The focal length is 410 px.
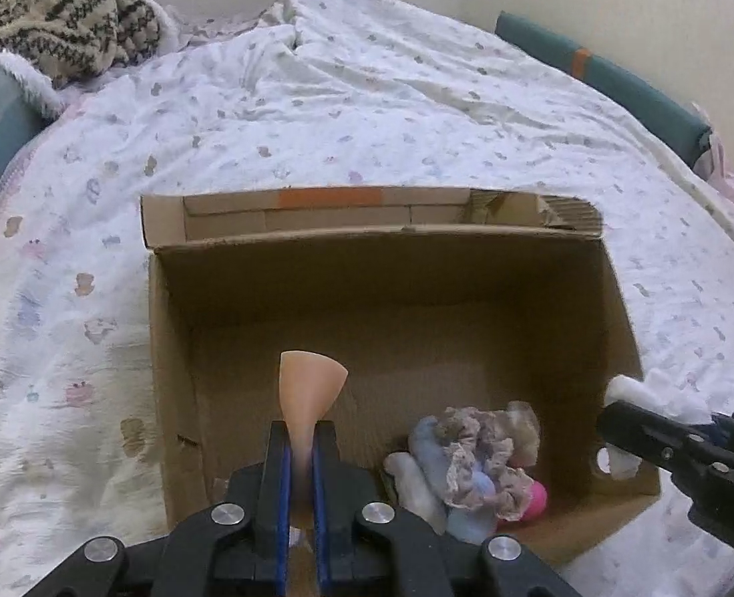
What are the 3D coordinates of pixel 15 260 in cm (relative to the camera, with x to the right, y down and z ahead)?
(-30.2, -4.0, 26.1)

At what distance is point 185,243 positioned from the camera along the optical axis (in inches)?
6.67

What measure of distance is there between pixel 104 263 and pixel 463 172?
481mm

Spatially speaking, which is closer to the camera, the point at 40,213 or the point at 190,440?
the point at 190,440

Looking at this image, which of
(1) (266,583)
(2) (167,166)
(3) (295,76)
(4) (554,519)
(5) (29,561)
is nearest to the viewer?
(1) (266,583)

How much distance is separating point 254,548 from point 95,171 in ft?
1.46

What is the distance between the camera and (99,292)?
1.000 ft

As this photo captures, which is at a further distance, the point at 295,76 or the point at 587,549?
the point at 295,76

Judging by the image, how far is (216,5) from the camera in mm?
1144

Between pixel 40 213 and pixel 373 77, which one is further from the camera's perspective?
pixel 373 77

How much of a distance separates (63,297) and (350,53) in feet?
2.92

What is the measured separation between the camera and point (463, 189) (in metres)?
0.41

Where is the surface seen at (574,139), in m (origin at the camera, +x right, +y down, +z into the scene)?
(0.460, -0.343, 0.766)

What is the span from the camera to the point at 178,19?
102.6 cm

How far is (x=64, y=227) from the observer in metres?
0.31

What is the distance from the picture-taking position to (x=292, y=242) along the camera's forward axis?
188 mm

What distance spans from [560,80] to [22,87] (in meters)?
1.21

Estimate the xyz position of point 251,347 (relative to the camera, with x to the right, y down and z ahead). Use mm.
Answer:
(-76, 33, 262)

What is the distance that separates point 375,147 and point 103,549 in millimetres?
583

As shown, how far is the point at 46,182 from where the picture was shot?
0.32 metres

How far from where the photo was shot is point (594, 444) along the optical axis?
26.2 cm

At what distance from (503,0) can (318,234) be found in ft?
5.74

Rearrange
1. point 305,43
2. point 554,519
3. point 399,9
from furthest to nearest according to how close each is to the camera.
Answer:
1. point 399,9
2. point 305,43
3. point 554,519
